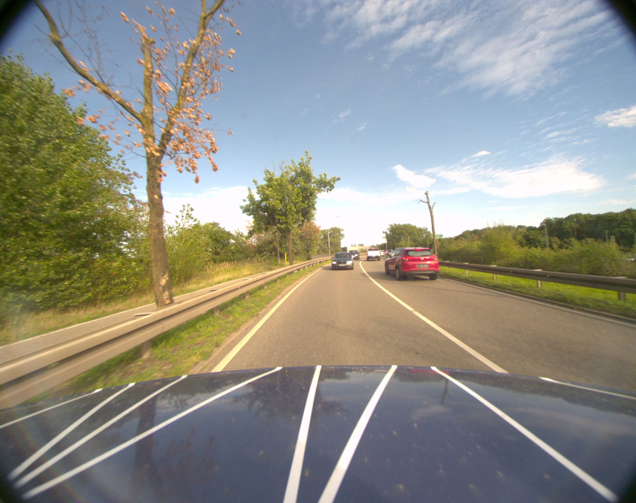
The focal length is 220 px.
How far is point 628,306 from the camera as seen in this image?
207 inches

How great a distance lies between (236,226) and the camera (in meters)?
36.4

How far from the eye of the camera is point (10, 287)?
5.39 metres

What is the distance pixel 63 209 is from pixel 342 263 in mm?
15803

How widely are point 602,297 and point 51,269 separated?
15028 mm

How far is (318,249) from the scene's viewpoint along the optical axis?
3898 cm

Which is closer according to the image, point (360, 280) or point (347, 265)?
point (360, 280)

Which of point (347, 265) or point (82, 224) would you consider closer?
point (82, 224)

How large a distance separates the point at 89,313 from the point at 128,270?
5.47 feet

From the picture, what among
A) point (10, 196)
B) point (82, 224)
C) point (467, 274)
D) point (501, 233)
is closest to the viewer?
point (10, 196)

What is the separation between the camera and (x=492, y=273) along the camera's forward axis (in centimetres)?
884

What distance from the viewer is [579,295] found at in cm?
634

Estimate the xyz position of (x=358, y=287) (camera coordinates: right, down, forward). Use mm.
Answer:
(1787, 1514, 10053)

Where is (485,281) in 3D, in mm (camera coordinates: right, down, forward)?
(7088, 1156, 9509)

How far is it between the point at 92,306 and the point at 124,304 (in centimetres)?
83

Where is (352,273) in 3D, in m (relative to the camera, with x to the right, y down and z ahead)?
(2.40, 1.38, 15.94)

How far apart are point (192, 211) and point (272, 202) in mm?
5198

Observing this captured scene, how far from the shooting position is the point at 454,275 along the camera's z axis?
1178cm

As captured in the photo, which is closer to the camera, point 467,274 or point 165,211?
point 467,274

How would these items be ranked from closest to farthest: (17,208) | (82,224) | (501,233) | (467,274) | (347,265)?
(17,208), (82,224), (467,274), (501,233), (347,265)

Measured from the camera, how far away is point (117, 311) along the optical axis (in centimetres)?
729

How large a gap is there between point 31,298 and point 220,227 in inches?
721

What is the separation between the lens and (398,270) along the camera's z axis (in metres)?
11.1
